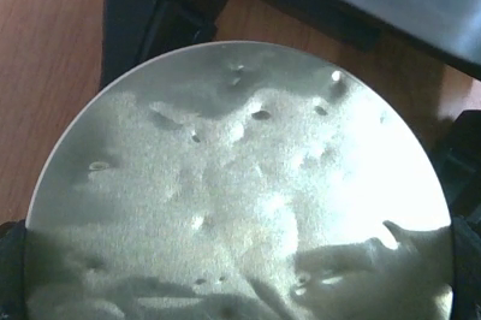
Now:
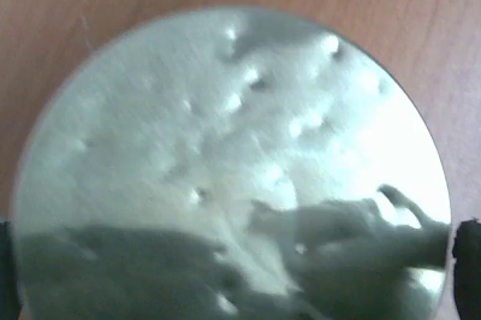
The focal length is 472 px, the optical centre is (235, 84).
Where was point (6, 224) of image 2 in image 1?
on the gripper
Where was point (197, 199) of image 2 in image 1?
moved
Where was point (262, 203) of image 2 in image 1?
moved
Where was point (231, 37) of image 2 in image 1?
moved
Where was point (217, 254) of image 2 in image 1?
moved
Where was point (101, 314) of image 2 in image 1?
moved
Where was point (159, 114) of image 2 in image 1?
moved
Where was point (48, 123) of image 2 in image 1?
moved
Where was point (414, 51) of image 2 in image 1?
hidden
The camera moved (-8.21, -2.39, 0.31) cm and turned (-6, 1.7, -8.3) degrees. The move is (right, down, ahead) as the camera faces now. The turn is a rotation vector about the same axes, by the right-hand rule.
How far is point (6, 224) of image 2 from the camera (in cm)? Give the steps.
Same point in image 1: it moves with the camera, so can't triangulate
Depth by eye ≈ 9.1 cm
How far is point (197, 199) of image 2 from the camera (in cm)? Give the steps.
Same point in image 1: it moved, so can't triangulate
Depth by eye ≈ 8.5 cm
